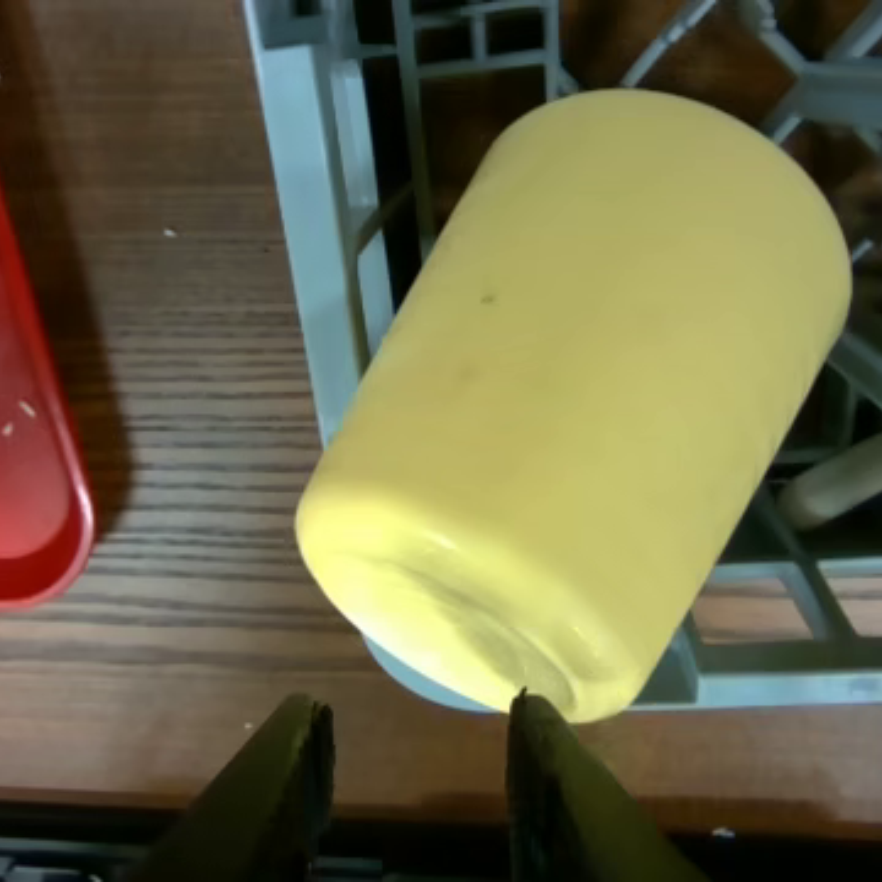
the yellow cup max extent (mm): 99
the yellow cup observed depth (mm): 107
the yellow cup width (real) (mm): 61
